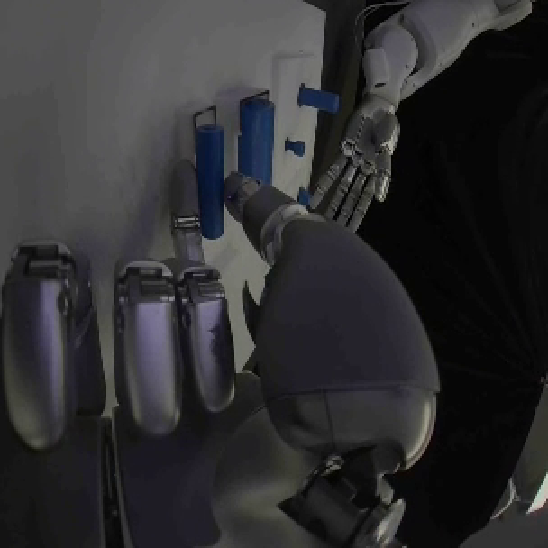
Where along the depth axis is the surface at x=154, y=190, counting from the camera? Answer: ~4.6 in
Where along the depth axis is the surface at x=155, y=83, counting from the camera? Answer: ~3.7 in
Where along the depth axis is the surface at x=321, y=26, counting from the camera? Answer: ~10.0 in
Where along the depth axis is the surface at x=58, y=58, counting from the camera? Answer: ~2.0 in
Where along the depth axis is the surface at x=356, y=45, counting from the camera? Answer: ~18.8 in
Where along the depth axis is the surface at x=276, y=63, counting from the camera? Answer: ~7.3 in
